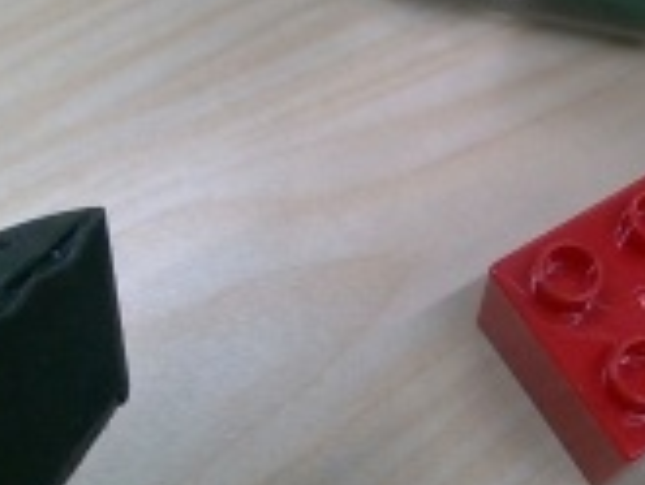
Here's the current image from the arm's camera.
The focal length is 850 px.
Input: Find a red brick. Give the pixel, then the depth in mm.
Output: (x=643, y=322), 111 millimetres
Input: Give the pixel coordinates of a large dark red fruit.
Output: There isn't a large dark red fruit in this view.
